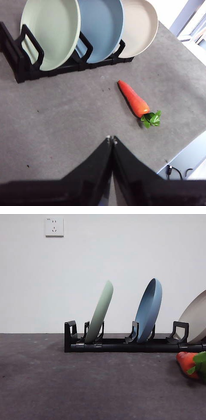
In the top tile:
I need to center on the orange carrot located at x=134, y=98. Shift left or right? right
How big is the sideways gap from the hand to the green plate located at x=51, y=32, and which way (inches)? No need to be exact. left 6
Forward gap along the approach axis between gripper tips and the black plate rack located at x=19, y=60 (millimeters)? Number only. 298
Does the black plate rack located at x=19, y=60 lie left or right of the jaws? left
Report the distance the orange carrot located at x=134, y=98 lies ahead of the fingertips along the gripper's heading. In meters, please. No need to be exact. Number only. 0.40
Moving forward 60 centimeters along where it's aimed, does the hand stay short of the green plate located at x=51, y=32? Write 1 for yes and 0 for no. 0
